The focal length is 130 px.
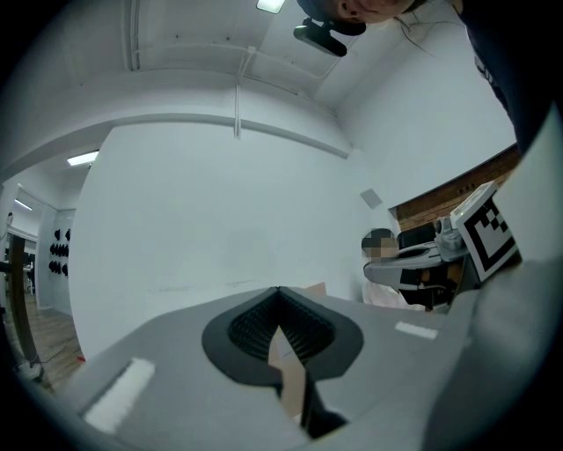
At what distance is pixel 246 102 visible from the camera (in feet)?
3.14

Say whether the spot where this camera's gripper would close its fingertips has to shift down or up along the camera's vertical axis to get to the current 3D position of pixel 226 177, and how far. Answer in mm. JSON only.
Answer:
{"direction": "up", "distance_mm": 324}

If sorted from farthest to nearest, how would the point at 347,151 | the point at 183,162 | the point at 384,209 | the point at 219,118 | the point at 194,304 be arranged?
the point at 347,151, the point at 384,209, the point at 219,118, the point at 183,162, the point at 194,304

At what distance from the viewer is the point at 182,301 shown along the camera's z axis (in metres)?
0.46

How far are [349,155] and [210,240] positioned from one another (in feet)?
5.72

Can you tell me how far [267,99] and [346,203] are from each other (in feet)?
4.43

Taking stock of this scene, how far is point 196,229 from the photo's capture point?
58.0 centimetres

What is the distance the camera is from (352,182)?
51.89 inches

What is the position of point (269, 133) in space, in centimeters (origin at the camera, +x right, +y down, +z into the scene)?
(-8.8, -76.9, 100.4)

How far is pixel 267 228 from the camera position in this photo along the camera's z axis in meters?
0.74

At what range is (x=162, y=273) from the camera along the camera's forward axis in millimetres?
455

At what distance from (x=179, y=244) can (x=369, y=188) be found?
66.56 inches

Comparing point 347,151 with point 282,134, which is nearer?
point 282,134

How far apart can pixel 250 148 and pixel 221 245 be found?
70.0 centimetres

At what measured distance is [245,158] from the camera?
0.82m

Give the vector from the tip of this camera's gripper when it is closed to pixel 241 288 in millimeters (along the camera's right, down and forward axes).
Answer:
(-192, 259, 475)

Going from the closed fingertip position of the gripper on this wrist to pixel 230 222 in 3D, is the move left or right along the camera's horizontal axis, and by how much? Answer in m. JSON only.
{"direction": "left", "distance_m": 0.266}

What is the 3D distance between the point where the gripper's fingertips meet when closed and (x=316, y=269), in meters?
0.75

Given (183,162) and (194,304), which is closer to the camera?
(194,304)

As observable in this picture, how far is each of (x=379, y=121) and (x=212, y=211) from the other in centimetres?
199.4

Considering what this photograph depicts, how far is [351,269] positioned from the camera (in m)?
0.92

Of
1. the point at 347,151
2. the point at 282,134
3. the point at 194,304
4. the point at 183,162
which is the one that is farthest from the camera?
the point at 347,151

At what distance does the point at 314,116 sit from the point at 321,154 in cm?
66.8

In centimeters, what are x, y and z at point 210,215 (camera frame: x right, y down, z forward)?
(-35.1, -4.1, 62.8)

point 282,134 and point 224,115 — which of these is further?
point 282,134

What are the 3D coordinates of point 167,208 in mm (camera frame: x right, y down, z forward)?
(-558, -75, 542)

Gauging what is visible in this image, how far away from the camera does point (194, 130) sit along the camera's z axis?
2.367 ft
